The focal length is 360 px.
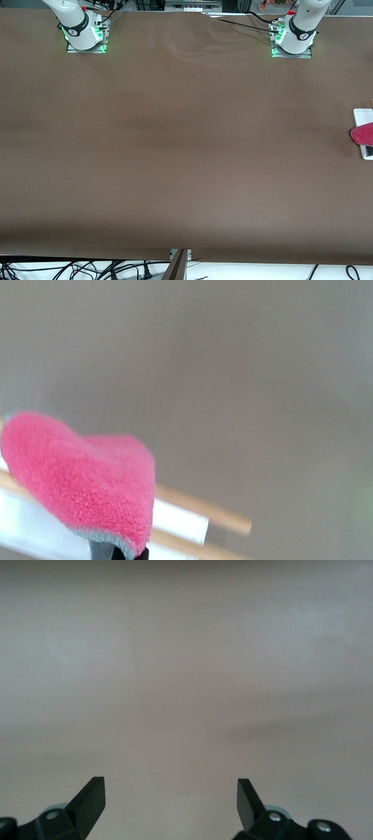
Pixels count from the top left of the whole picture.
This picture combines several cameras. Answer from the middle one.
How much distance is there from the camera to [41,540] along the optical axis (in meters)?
0.337

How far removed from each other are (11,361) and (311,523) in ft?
1.375

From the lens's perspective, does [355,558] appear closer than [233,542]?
No

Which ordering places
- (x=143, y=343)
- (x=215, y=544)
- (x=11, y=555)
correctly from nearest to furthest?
1. (x=11, y=555)
2. (x=215, y=544)
3. (x=143, y=343)

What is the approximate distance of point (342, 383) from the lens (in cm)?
58.8

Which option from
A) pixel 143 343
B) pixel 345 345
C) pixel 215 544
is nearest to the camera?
pixel 215 544

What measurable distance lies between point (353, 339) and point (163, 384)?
36.6cm

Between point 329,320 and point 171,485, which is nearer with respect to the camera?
point 171,485

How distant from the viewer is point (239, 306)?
1.832ft

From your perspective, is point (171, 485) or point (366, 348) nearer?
point (171, 485)

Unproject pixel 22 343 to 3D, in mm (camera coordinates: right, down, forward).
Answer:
(-188, -88, 401)

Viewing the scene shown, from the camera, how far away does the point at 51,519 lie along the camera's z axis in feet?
1.139

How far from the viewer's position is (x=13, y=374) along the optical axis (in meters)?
0.385

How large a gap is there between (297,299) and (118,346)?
33.0 centimetres

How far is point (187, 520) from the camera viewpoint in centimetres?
40.1

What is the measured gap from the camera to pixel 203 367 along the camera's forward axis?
0.493 metres

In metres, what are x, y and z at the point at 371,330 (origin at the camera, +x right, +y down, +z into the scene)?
(0.321, -0.155, 0.663)

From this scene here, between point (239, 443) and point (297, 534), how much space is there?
13.5 centimetres

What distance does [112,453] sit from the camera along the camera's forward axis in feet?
0.700

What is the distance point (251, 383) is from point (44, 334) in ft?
0.925

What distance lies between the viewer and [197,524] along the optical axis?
15.90 inches

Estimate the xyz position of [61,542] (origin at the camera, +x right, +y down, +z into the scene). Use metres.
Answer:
(-0.125, 0.121, 0.344)

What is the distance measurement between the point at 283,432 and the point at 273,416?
0.084ft
